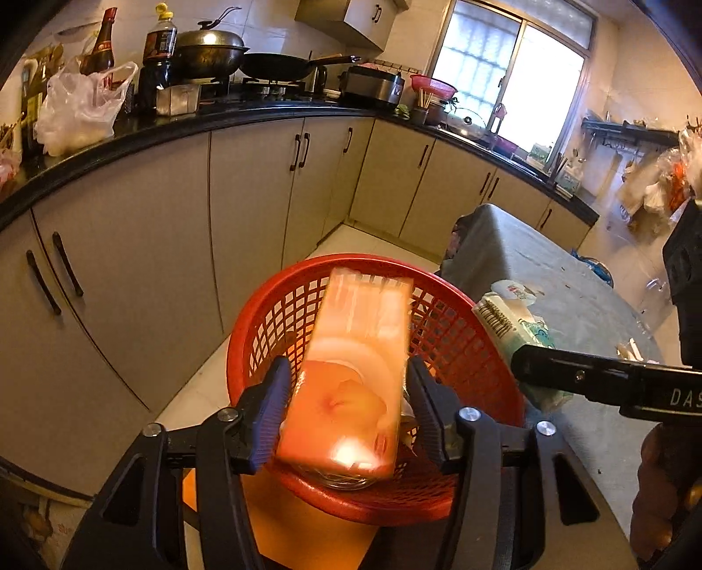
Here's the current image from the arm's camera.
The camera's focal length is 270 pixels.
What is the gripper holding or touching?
The gripper has an orange rectangular pack between its jaws.
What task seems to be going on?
Moving a pack into or out of a basket
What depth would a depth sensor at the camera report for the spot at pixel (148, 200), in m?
0.374 metres
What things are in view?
Basket, orange pack, cabinets, countertop, pans, bottles, plastic bags, covered table, window
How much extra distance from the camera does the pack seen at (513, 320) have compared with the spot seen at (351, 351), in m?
0.026 metres
